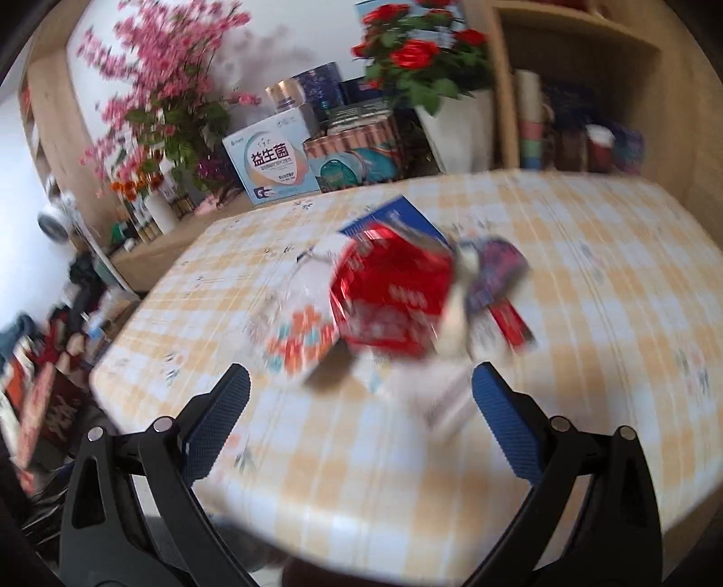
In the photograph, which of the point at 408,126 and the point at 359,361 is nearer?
the point at 359,361

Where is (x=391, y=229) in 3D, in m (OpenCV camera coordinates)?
(0.020, -0.042, 0.191)

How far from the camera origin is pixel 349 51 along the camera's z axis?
619 mm

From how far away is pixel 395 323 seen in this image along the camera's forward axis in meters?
0.199

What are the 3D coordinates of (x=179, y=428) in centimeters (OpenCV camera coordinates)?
(-5.6, 4.2, 6.3)

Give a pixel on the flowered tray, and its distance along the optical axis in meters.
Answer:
(303, 339), 0.236 meters

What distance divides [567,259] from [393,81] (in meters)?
0.427

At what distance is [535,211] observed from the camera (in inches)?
13.54

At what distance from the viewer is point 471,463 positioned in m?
0.157

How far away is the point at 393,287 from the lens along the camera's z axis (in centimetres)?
21.1

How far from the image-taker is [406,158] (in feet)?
1.966

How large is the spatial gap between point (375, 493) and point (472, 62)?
588 mm

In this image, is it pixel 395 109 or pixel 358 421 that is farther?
pixel 395 109

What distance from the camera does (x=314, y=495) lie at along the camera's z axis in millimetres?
166

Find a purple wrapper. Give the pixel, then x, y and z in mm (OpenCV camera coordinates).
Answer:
[493,267], at (127, -22, 250)

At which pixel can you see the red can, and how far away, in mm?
[393,303], 211 mm

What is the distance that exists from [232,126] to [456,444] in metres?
1.192

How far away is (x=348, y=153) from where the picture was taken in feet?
1.752

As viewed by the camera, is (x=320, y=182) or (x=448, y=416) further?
(x=320, y=182)

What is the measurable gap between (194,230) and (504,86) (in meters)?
0.999
